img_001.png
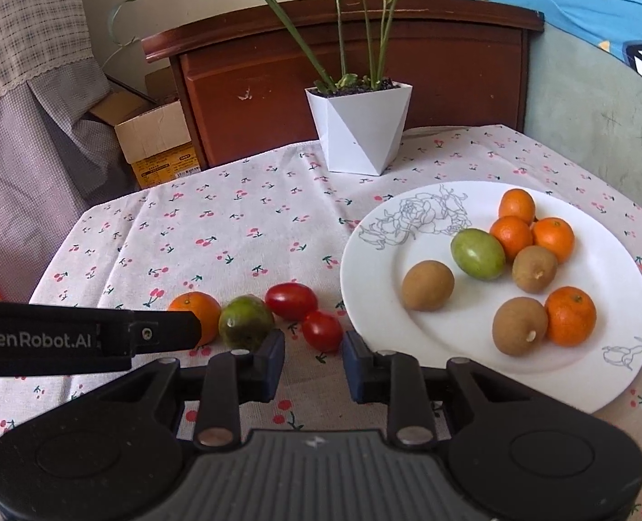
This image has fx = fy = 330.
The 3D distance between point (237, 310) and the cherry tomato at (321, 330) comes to 1.7 in.
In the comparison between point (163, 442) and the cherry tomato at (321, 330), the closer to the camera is point (163, 442).
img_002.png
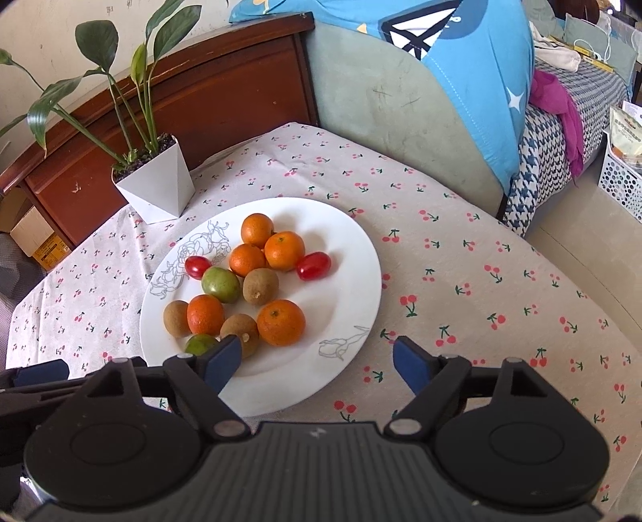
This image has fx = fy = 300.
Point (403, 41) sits 9.2 in from the camera.
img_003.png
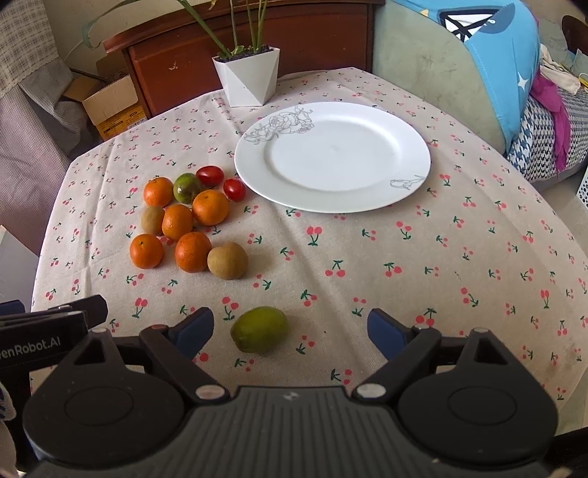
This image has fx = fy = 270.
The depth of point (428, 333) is 3.2 in.
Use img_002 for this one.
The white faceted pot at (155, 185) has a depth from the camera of 11.5 in.
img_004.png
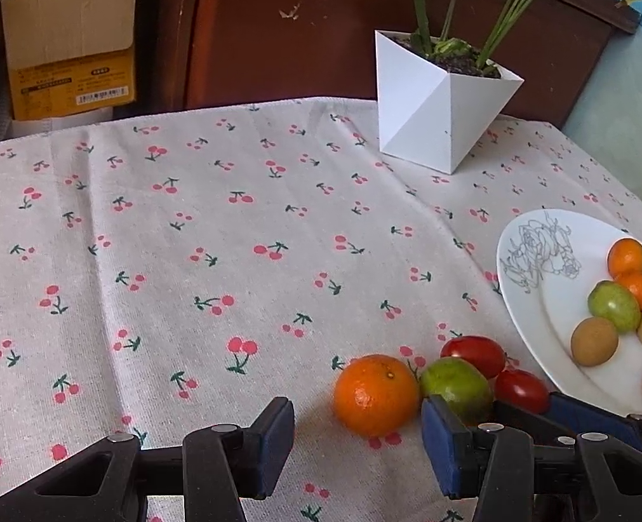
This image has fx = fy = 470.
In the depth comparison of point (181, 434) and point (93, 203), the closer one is point (181, 434).
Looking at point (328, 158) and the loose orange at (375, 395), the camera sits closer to the loose orange at (375, 395).
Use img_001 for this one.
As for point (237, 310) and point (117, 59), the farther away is point (117, 59).
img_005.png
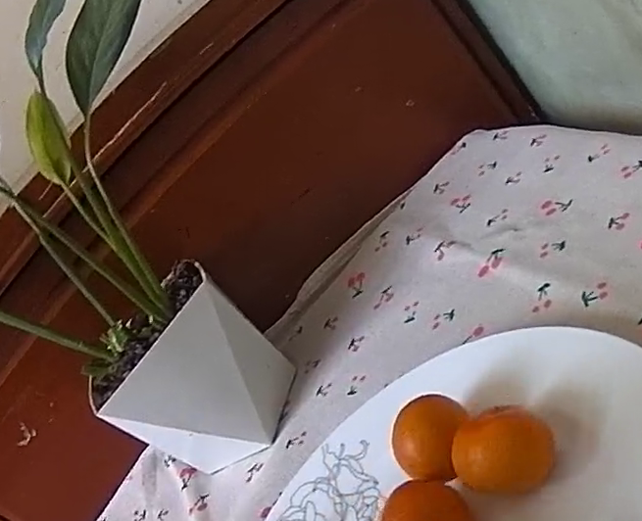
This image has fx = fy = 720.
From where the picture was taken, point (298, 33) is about 16.6 in away.
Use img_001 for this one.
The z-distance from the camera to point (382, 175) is 12.6 in.
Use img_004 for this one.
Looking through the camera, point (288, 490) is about 6.0 in away.
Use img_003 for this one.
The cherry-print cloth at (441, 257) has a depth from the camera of 7.7 in.
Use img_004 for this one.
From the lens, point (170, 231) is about 9.3 in away.
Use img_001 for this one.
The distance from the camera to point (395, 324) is 6.5 in.
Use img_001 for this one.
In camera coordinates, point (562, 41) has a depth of 10.8 in.
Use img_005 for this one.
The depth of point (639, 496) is 7.3 in.
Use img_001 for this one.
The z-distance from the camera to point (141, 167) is 19.0 in.
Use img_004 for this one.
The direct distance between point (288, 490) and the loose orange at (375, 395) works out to 1.8 in.
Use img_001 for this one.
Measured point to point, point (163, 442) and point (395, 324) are 5.2 in apart.
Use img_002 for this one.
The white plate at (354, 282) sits 8.5 in from the camera.
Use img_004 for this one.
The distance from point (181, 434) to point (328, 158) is 8.6 in.
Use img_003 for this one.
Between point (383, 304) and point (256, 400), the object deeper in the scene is point (383, 304).
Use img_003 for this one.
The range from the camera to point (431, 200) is 9.0 in.
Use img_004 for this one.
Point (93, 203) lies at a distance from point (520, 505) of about 9.6 in.
